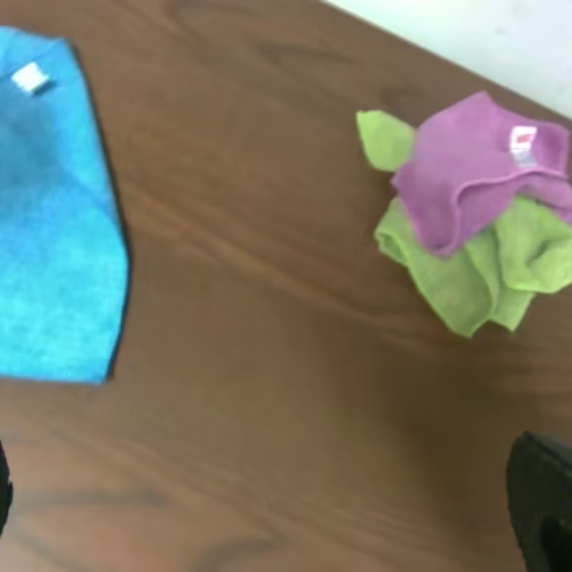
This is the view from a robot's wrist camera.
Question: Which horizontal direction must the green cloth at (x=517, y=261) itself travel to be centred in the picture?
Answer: left

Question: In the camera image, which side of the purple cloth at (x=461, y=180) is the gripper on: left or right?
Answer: left

